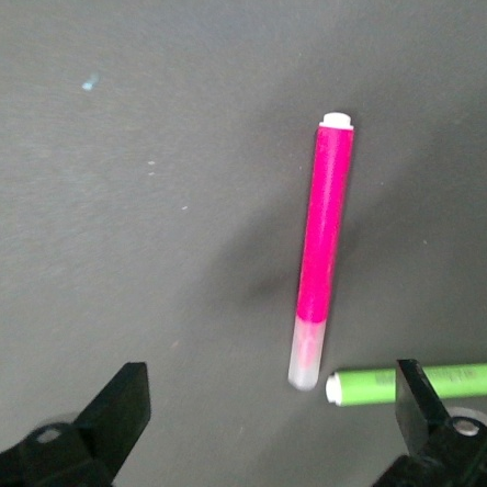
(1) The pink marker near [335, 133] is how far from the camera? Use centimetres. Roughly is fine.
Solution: Roughly 19 centimetres.
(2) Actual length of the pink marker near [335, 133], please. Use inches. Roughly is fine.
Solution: Approximately 5 inches.
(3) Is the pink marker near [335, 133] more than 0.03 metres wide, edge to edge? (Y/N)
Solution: N
